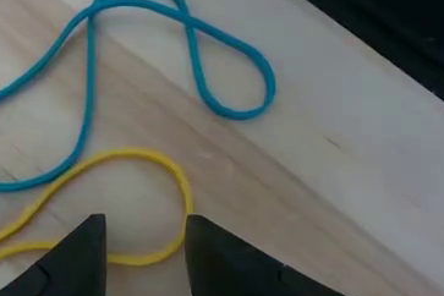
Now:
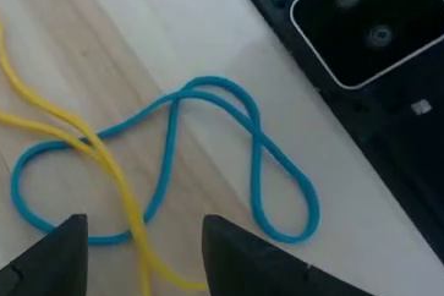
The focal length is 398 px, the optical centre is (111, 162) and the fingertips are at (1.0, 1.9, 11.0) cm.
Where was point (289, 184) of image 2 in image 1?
[236, 58]
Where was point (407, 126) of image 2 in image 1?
out of view
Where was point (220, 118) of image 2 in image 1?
[144, 17]
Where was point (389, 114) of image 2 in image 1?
out of view
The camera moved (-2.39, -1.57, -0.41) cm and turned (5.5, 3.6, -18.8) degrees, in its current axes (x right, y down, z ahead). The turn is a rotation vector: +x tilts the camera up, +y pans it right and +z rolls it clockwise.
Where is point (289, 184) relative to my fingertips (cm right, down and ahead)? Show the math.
Same point in image 1: (236, 58)
Lens distortion: small
Corrected for the turn = (236, 58) rotated by (-5.5, -3.6, 18.8) degrees = (227, 139)
Disparity in x = 227 - 289 = -62 px
Pixels from centre = 227 - 111 = 116 px
Depth = (focal length * move right - pixels from centre * move ahead) / disparity = (398 * (-2.39) - 116 * (-0.41)) / (-62) = (-951.22 - (-47.56)) / (-62) = -903.66 / (-62) = 14.6 cm
Right of the camera = (x - centre x) * depth / focal length = (289 - 111) * 14.6 / 398 = 6.5 cm
Down from the camera = (y - centre y) * depth / focal length = (184 - 162) * 14.6 / 398 = 0.8 cm
Offset = (right, down, depth) - fingertips = (6.5, 0.8, 14.6) - (1.0, 1.9, 11.0) = (5.5, -1.1, 3.6) cm
Between the fingers? no
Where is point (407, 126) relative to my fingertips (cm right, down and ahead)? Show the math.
Same point in image 1: out of view, so can't triangulate
Depth by eye ~ 15.9 cm
Right of the camera ~ 12.0 cm
Down from the camera ~ -1.5 cm
Offset = (right, down, depth) - fingertips = (12.0, -1.5, 15.9) - (1.0, 1.9, 11.0) = (11.0, -3.4, 4.9) cm
Between the fingers? no
